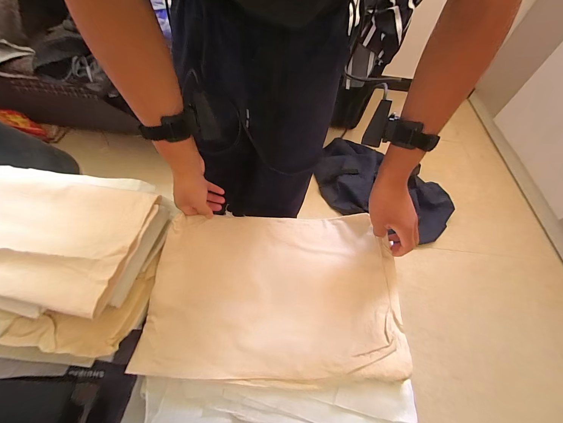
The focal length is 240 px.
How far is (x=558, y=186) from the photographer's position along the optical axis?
45.54 inches

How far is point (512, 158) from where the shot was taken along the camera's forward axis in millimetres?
1373

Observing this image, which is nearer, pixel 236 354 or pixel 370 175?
pixel 236 354

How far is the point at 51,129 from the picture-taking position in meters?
1.29

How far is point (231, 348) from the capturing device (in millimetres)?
385

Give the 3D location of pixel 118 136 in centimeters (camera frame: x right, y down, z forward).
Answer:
(-95.4, -43.7, 143.5)

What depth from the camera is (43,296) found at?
0.36 metres

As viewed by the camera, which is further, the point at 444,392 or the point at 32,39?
the point at 32,39

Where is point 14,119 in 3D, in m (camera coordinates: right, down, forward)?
(-1.266, -0.433, 1.158)

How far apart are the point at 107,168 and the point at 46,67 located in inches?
19.86

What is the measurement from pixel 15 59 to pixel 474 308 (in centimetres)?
222.8

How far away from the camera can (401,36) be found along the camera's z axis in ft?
3.40

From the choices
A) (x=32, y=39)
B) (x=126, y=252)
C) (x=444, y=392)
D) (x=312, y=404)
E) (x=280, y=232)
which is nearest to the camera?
(x=312, y=404)

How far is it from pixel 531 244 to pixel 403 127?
1323 mm

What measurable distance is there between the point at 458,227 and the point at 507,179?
46.3 cm

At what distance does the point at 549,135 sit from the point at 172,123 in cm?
173.9

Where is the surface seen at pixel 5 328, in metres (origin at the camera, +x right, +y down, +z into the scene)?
(-0.421, 0.178, 0.374)

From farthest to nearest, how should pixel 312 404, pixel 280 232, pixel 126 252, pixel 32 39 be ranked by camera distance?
1. pixel 32 39
2. pixel 280 232
3. pixel 126 252
4. pixel 312 404

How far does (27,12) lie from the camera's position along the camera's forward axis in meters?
1.06

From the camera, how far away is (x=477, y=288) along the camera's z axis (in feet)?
3.52

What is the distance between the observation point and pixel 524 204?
1270 millimetres

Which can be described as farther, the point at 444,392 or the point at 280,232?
the point at 444,392

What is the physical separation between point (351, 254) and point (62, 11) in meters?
1.66
